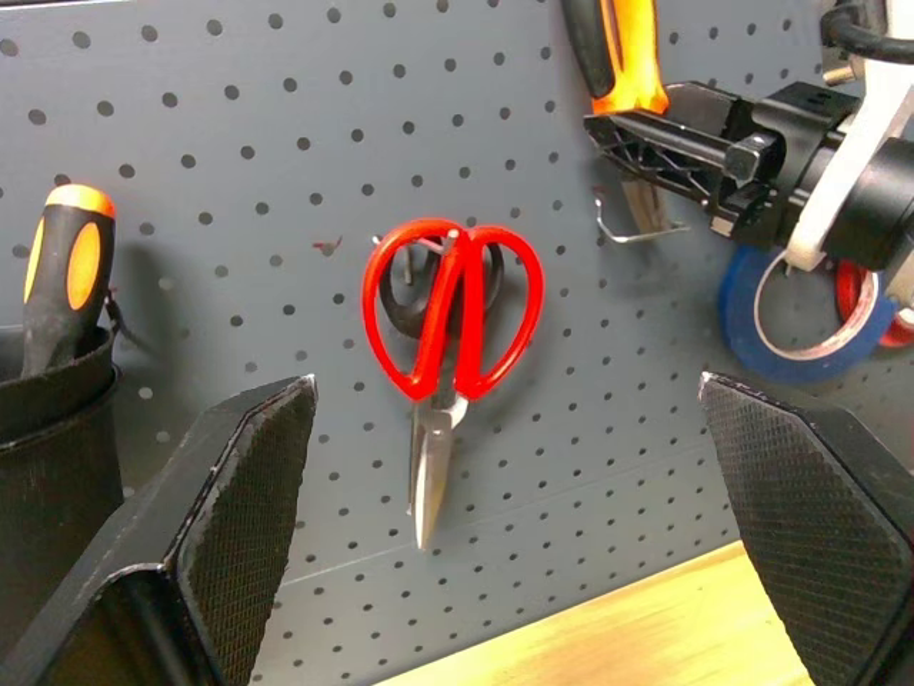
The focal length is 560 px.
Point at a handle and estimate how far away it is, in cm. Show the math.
Position in the image: (471, 385)
Edge pixels: (495, 385), (506, 228)
Size in pixels = sqrt((506 - 495)^2 + (385 - 228)^2) = 157 px
True size: about 7.5 cm
Depth = focal length * true size / size in pixels = 560 * 7.5 / 157 = 26.8 cm
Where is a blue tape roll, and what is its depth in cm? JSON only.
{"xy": [826, 360], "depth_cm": 35.2}
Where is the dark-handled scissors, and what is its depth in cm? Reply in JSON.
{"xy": [459, 267], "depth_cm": 24.8}
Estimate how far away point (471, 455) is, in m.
0.330
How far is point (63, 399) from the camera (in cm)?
17.4
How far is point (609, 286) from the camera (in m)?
0.319
